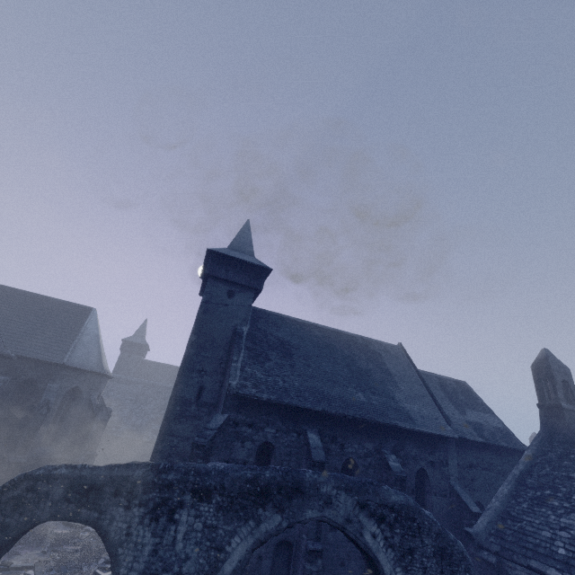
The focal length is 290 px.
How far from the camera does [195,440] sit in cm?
1167

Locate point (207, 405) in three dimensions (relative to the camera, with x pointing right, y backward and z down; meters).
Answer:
(-4.23, -15.12, 6.21)

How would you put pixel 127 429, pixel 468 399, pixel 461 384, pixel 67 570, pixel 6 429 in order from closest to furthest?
pixel 67 570 < pixel 6 429 < pixel 468 399 < pixel 461 384 < pixel 127 429

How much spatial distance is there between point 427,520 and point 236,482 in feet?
21.7

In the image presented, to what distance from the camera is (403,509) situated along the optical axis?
31.7ft

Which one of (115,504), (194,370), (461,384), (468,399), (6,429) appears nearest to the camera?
(115,504)

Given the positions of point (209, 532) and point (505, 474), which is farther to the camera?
point (505, 474)

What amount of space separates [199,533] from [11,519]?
4.68 m

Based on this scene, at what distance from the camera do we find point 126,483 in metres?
8.06

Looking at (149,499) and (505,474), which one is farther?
(505,474)

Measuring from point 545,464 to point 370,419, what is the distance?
29.8ft

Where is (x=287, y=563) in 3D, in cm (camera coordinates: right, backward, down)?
(-2, -1170, 1125)

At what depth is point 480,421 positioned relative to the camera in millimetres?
19031

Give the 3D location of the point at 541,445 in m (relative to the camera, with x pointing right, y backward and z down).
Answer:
(13.88, -15.72, 8.62)

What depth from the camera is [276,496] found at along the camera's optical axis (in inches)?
349

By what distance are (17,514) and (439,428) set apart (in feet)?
59.7

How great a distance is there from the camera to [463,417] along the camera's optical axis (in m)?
18.8

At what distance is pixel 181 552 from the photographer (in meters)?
7.85

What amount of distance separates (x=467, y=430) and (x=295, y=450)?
11510mm

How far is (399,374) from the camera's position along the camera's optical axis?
19.6 metres

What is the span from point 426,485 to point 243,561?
1155cm

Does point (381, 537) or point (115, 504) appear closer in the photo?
point (115, 504)

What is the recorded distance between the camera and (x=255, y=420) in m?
13.4
